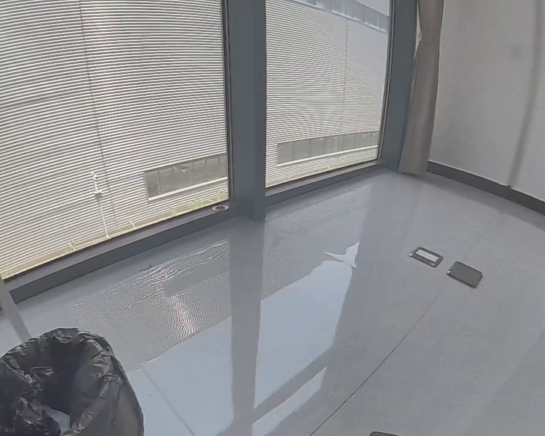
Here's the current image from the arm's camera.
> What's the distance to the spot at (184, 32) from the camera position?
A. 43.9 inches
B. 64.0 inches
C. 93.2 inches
A
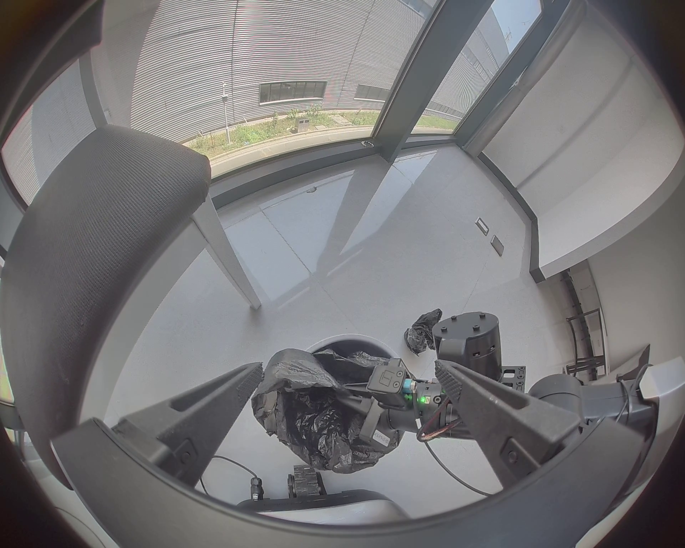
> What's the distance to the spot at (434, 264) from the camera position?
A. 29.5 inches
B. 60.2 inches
A
